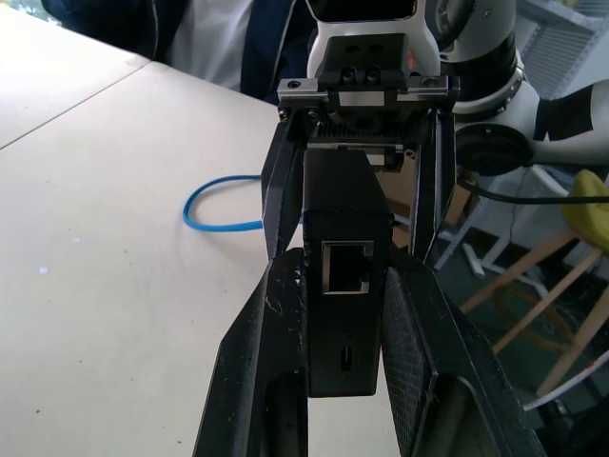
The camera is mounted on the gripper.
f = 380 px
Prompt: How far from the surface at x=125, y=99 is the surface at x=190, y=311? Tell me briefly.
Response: Taking depth into account, the surface at x=190, y=311 and the surface at x=125, y=99 are 35.3 cm apart.

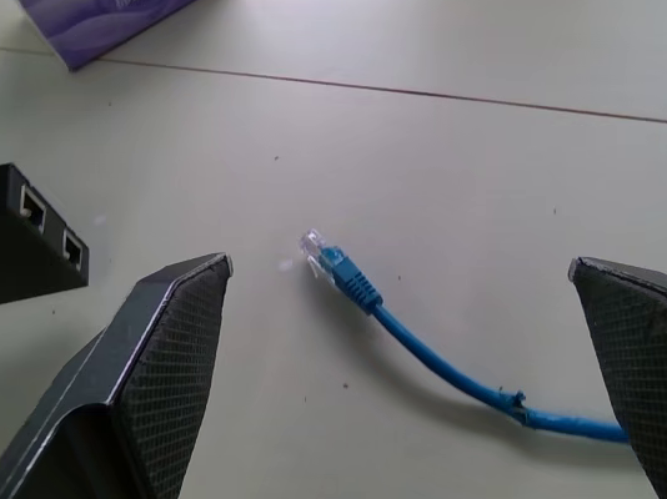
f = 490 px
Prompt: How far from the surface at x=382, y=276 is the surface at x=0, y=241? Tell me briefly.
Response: Taking depth into account, the surface at x=0, y=241 and the surface at x=382, y=276 are 12.4 cm apart.

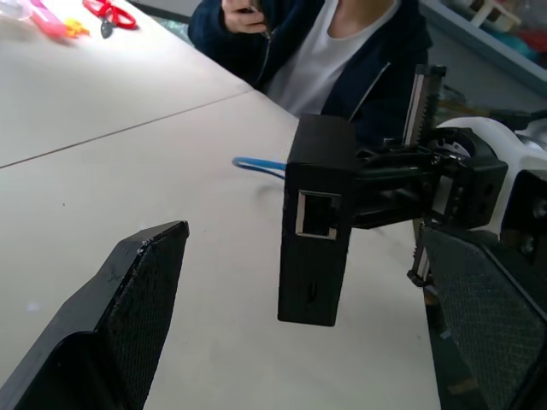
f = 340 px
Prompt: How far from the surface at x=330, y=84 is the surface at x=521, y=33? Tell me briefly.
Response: Taking depth into account, the surface at x=521, y=33 and the surface at x=330, y=84 are 74.7 cm apart.

